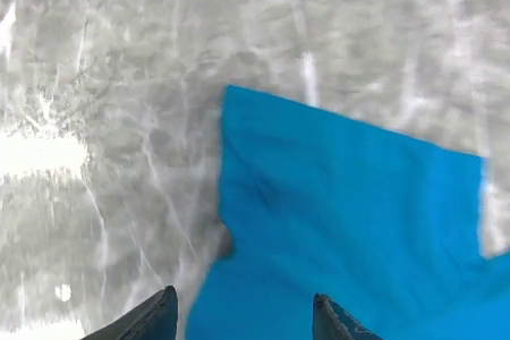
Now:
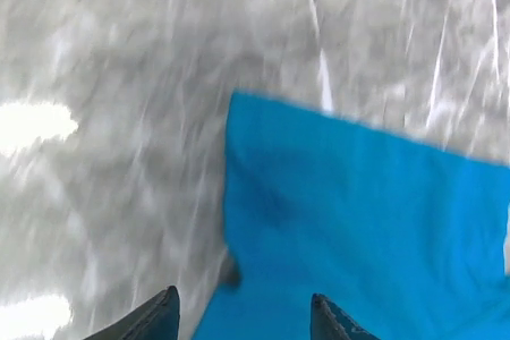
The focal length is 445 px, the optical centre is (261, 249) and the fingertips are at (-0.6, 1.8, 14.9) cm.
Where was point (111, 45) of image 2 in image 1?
[125, 45]
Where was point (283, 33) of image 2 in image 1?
[272, 36]
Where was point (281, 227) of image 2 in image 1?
[273, 207]
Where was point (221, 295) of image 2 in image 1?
[220, 266]
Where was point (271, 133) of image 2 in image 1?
[262, 123]
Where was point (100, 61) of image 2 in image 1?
[115, 58]
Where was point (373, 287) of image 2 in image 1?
[358, 266]
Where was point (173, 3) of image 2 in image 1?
[179, 9]
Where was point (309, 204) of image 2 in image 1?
[298, 187]
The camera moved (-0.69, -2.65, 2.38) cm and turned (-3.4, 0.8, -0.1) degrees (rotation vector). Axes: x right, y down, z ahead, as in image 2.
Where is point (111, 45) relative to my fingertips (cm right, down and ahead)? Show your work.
Match in image 1: (125, 45)
Lens distortion: small
Corrected for the turn = (125, 45) rotated by (3.4, -0.8, 0.1) degrees = (114, 11)
Shift in y = 11 - 45 = -34 px
Pixels from centre = 11 - 249 = -238 px
Depth = (focal length × move down - pixels from centre × move ahead) / shift = (445 × (-2.65) - (-238) × 2.38) / (-34) = (-1179.25 - (-566.44)) / (-34) = -612.81 / (-34) = 18.0 cm
Right of the camera = (x - centre x) × depth / focal length = (111 - 261) × 18.0 / 445 = -6.1 cm
Down from the camera = (y - centre y) × depth / focal length = (45 - 249) × 18.0 / 445 = -8.3 cm
Offset = (right, down, depth) - fingertips = (-6.1, -8.3, 18.0) - (-0.6, 1.8, 14.9) = (-5.5, -10.1, 3.1) cm
Between the fingers? no
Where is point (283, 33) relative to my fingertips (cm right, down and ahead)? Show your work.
Match in image 1: (272, 36)
Lens distortion: small
Corrected for the turn = (272, 36) rotated by (3.4, -0.8, 0.1) degrees = (266, 3)
Shift in y = 3 - 33 = -30 px
Pixels from centre = 3 - 249 = -246 px
Depth = (focal length × move down - pixels from centre × move ahead) / shift = (445 × (-2.65) - (-246) × 2.38) / (-30) = (-1179.25 - (-585.48)) / (-30) = -593.77 / (-30) = 19.8 cm
Right of the camera = (x - centre x) × depth / focal length = (283 - 261) × 19.8 / 445 = 1.0 cm
Down from the camera = (y - centre y) × depth / focal length = (33 - 249) × 19.8 / 445 = -9.6 cm
Offset = (right, down, depth) - fingertips = (1.0, -9.6, 19.8) - (-0.6, 1.8, 14.9) = (1.6, -11.4, 4.9) cm
Between the fingers? no
